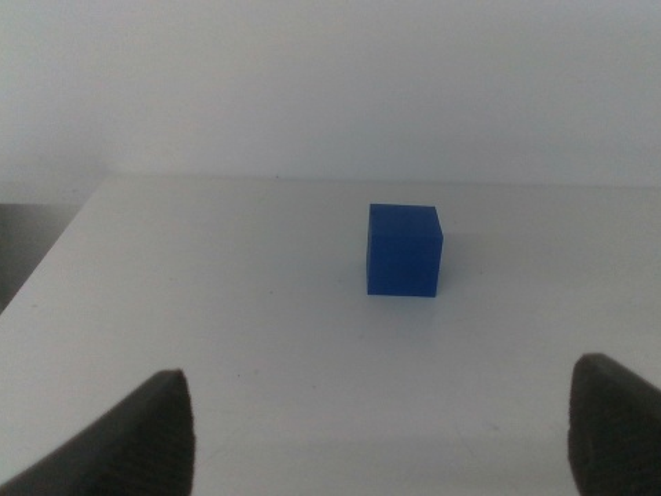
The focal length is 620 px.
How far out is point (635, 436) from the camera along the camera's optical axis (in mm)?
89

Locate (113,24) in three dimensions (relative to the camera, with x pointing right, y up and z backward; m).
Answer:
(-0.197, 0.204, -0.587)

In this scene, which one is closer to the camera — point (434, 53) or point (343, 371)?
point (343, 371)

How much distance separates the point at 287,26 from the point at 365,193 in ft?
0.570

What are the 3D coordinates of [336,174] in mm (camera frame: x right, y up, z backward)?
(7, 77, -652)

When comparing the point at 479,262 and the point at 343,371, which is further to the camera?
the point at 479,262

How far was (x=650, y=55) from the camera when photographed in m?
0.581

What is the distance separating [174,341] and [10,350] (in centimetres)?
9.9

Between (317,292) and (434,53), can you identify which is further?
(434,53)

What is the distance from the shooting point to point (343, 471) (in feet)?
1.042

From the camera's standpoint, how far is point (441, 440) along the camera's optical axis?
0.335 meters

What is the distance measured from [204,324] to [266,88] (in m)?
0.274

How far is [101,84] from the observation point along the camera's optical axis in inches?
24.19

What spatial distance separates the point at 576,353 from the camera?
1.313ft

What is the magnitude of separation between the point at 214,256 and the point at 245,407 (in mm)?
181

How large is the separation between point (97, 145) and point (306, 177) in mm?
210

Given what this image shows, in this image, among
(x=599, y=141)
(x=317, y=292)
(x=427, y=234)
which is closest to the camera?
(x=427, y=234)

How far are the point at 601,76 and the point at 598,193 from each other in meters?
0.118

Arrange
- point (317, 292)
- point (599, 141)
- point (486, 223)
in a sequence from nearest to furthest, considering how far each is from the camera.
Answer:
point (317, 292), point (486, 223), point (599, 141)

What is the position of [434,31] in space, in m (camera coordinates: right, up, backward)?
(0.097, 0.203, -0.579)

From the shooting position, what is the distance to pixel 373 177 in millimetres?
652

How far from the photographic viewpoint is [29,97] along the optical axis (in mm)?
623

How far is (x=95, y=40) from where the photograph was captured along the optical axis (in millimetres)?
595
